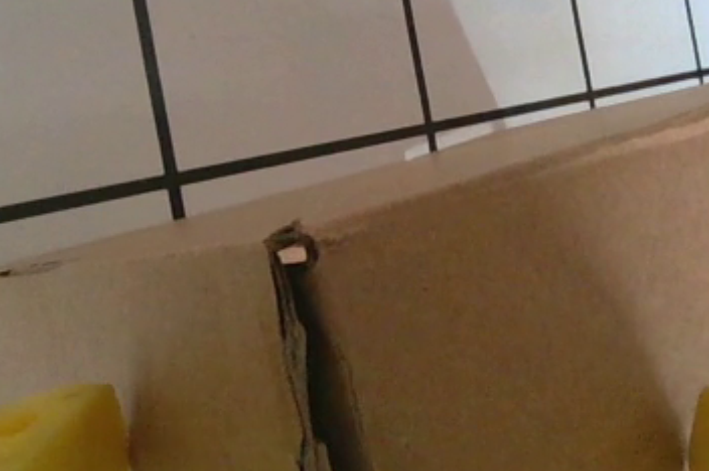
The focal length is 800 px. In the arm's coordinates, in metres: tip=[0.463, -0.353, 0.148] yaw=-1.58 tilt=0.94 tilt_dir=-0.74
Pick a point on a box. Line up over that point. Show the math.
Box: at (407, 383)
Going straight down, the gripper lands at: (405, 421)
Gap right in the image: about -0.014 m
Gap up in the image: about 0.007 m
Image right, in the arm's axes = (cos(yaw), sin(yaw)) = (cos(-1.58), sin(-1.58)) = (-0.009, -1.000)
Image up, in the arm's axes = (-sin(yaw), cos(yaw)) = (1.000, -0.009)
Move = gap right * image right + gap up * image up = -0.014 * (-0.009, -1.000) + 0.007 * (1.000, -0.009) = (0.007, 0.014) m
Goal = tip + move = (0.463, -0.353) + (0.007, 0.014) = (0.470, -0.339) m
Length of the move = sqrt(0.007^2 + 0.014^2) = 0.016 m
Lined up already (within 0.02 m)? 0.016 < 0.02, so yes
